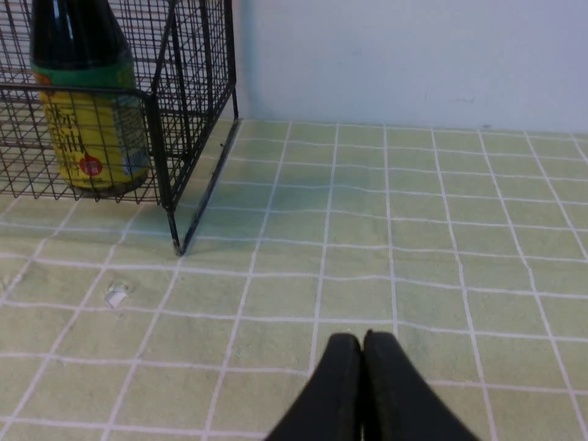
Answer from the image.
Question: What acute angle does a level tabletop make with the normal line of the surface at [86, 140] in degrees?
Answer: 4

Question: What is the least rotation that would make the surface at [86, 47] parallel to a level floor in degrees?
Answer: 69

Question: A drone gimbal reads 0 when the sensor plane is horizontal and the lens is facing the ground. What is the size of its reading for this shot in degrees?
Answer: 55

